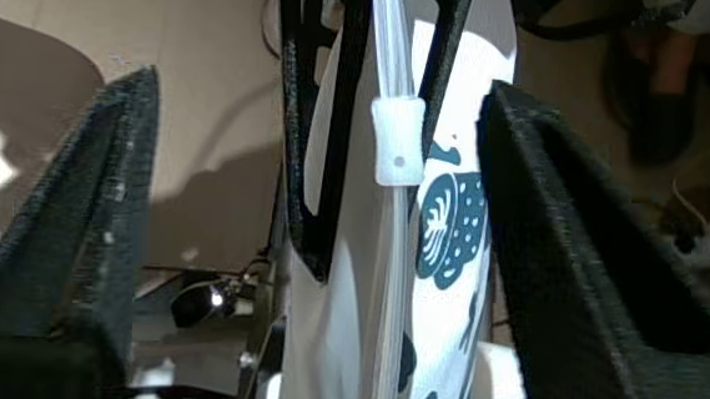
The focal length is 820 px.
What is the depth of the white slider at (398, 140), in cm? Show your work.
True size ≈ 1.2 cm
Opposite edges: (398, 97), (398, 186)
Apparent size = 186 − 97 = 89 px
Distance from the camera = focal length × true size / apparent size = 820 × 1.2 / 89 = 11.1 cm
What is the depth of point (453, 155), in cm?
15.9
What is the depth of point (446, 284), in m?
0.161
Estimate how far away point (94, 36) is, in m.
1.218
